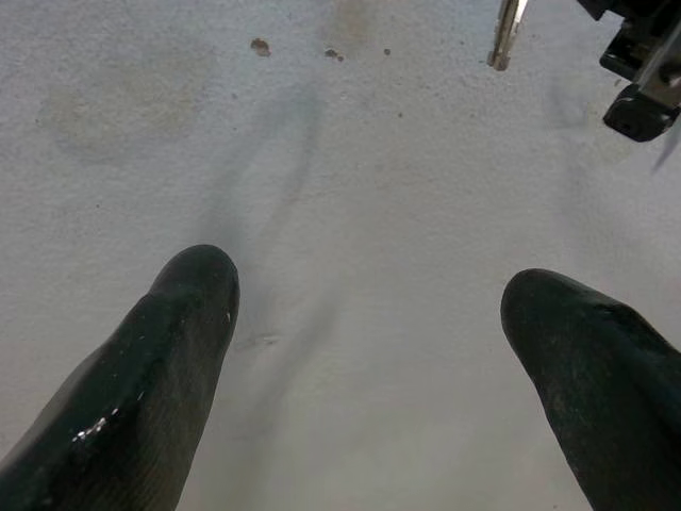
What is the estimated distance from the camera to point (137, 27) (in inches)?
6.95

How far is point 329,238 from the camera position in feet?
0.856

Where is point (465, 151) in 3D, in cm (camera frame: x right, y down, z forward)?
(7.0, -6.1, 25.0)

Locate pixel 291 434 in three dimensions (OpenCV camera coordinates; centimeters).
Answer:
(-4.5, 14.9, 36.1)

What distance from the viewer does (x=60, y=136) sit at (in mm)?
192

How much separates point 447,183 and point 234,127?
0.416ft

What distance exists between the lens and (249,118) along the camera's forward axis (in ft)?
0.687

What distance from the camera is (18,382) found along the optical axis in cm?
26.1

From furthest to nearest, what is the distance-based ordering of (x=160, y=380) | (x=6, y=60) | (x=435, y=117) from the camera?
(x=435, y=117)
(x=6, y=60)
(x=160, y=380)

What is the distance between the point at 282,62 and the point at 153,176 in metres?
0.084

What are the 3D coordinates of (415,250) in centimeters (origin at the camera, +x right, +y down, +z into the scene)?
(4.6, -0.4, 28.2)

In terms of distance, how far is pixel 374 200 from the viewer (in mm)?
254

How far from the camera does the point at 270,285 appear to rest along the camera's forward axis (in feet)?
0.886

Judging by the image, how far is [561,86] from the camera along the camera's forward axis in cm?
24.1

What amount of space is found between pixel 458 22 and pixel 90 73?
16.9 cm

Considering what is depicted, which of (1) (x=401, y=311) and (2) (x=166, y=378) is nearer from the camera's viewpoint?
(2) (x=166, y=378)

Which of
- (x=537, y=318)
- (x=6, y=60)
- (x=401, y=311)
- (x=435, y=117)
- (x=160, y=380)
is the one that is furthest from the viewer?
(x=401, y=311)

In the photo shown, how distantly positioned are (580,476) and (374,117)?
7.41 inches

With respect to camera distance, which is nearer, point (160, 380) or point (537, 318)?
point (160, 380)

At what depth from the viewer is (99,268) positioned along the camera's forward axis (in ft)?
0.762

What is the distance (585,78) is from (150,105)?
231mm

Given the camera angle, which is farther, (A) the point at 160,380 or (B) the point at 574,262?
(B) the point at 574,262

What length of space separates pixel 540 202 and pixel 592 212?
48 millimetres
